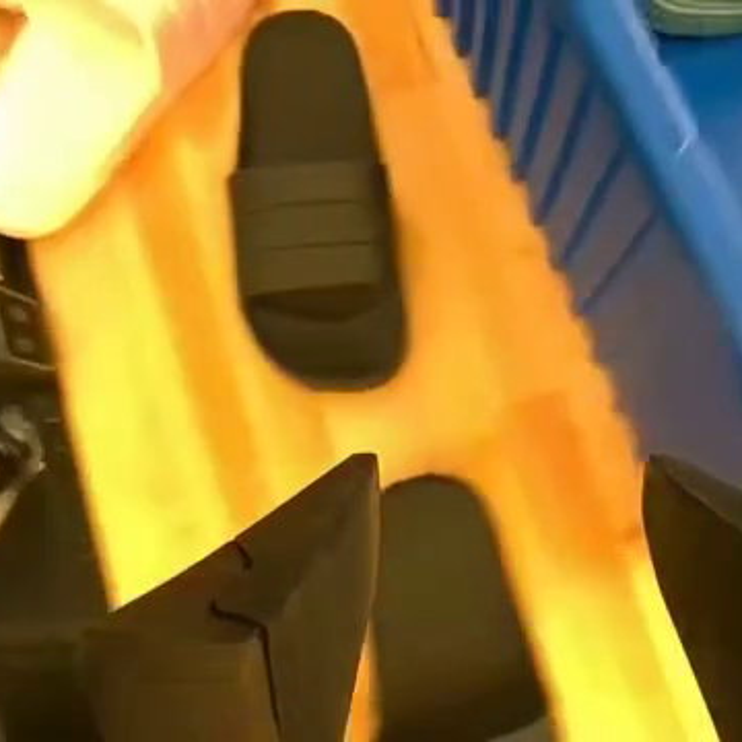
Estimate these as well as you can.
[request] I'm trying to figure out the layout here. Is the black slide at <310, 184> on the left or the right of the dark slide at <456, 672> in the photo?
[reply] Left.
[request] To widen the gap from the dark slide at <456, 672>, which vertical direction should the gripper move in the picture?
[reply] Up.
[request] Judging by the image, which way, down or up, should the black slide at <310, 184> go to reach the dark slide at <456, 672>?
[reply] Down.
